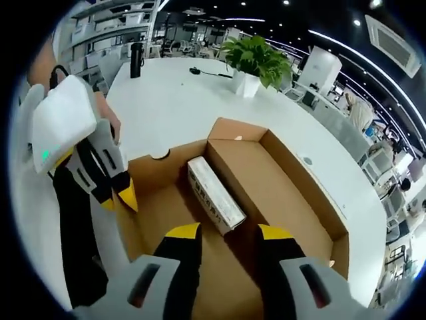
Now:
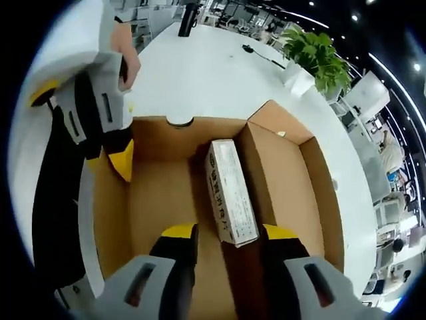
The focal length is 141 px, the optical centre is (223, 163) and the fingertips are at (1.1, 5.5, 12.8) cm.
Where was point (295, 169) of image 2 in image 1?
[261, 160]
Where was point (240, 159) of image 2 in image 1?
[212, 168]
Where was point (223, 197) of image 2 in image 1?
[209, 198]
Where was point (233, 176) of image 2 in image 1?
[211, 181]
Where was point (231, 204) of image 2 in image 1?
[216, 200]
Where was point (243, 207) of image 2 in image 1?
[226, 199]
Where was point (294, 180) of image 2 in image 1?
[261, 168]
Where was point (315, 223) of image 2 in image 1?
[300, 201]
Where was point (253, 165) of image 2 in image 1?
[223, 169]
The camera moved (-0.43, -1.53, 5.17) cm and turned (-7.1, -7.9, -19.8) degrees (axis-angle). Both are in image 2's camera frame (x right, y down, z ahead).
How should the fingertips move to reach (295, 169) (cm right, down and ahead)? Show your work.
Match in image 1: (261, 160)
Lens distortion: too large to triangulate
Depth ≈ 18.6 cm
Right of the camera ≈ 10.4 cm
Down from the camera ≈ 0.9 cm
From the fingertips = (right, down, depth) − fingertips = (10.4, 0.9, 18.6) − (1.1, 5.5, 12.8) = (9.3, -4.6, 5.8) cm
Between the fingers? no
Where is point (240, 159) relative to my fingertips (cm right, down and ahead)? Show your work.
Match in image 1: (212, 168)
Lens distortion: small
With the camera's turn undone = (212, 168) rotated by (7.1, 7.9, 19.8) degrees = (233, 150)
Shift in y = 150 − 159 = -9 px, too small to triangulate
Depth ≈ 16.2 cm
Right of the camera = (x − centre x) × depth / focal length = (240 − 223) × 16.2 / 141 = 2.0 cm
Down from the camera = (y − centre y) × depth / focal length = (159 − 163) × 16.2 / 141 = -0.5 cm
From the fingertips = (right, down, depth) − fingertips = (2.0, -0.5, 16.2) − (1.1, 5.5, 12.8) = (0.9, -6.0, 3.4) cm
Between the fingers? no
